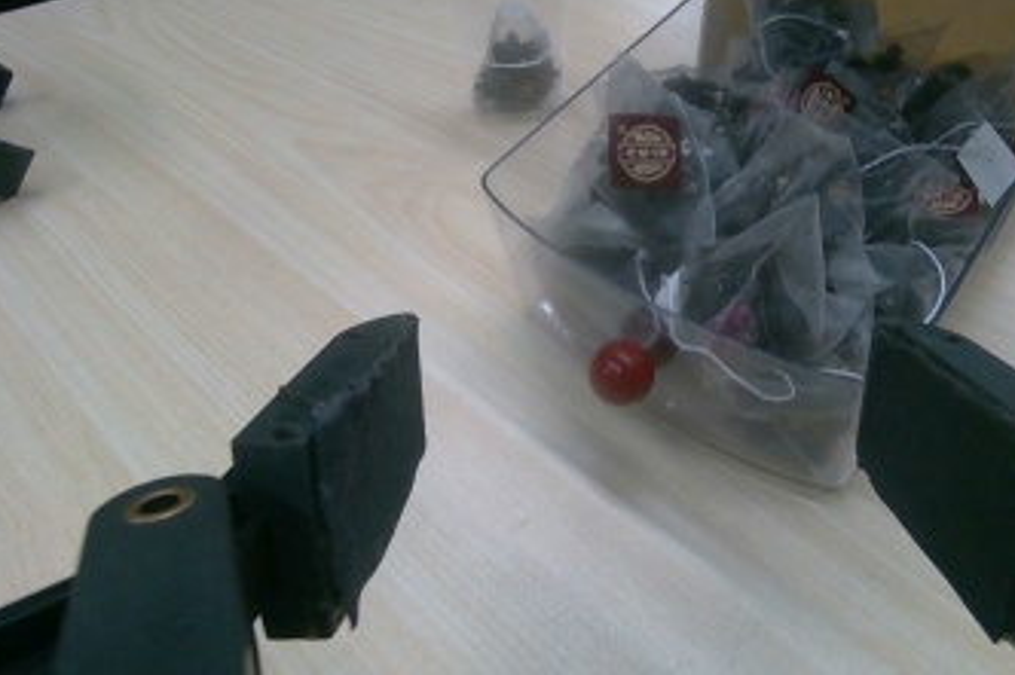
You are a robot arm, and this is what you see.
Question: How wide is the small red ball @ <622, 368> from the gripper's point of view?
Answer: 1.6 cm.

